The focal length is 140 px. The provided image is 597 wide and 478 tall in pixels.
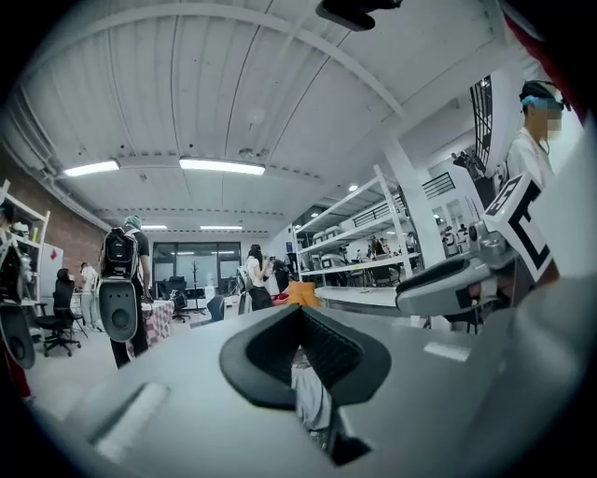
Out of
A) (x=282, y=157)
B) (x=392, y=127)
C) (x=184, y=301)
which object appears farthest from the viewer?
(x=184, y=301)

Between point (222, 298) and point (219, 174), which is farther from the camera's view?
point (219, 174)

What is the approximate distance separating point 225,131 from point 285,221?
341.5cm

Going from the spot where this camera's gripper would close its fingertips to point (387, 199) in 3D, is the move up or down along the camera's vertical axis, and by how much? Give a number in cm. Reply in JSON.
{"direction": "up", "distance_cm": 42.3}

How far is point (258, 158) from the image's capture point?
213.0 centimetres

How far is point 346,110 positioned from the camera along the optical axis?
4.744 ft

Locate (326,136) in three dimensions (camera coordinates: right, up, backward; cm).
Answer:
(45.3, 153.2, -188.0)

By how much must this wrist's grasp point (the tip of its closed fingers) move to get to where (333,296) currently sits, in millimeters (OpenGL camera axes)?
(545, -854, -1869)

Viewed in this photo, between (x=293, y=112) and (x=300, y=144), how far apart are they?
564mm

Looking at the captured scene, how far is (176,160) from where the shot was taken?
5.279ft

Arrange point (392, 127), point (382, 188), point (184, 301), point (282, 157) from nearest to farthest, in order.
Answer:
point (382, 188), point (392, 127), point (282, 157), point (184, 301)

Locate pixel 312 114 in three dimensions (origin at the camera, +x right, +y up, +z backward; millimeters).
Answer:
(214, 1596, -1495)

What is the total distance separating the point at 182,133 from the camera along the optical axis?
4.321 ft

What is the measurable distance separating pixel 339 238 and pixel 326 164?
1563 mm

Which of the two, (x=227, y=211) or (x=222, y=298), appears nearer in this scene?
(x=222, y=298)

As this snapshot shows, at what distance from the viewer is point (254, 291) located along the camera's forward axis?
6.889ft

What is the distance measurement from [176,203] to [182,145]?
191.5 cm

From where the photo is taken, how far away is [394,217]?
3.907 ft

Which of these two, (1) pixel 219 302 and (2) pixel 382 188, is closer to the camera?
(2) pixel 382 188

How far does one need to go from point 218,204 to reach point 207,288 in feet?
9.781

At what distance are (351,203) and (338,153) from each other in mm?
1073

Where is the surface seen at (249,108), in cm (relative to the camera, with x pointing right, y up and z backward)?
(-56.3, 152.7, -129.3)

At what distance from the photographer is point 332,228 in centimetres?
225.2

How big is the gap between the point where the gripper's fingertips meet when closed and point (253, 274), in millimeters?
2202

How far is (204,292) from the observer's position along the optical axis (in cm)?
420.7

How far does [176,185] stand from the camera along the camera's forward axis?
2228mm

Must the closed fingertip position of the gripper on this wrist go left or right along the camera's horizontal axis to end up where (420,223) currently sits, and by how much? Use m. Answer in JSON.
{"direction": "right", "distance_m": 1.426}
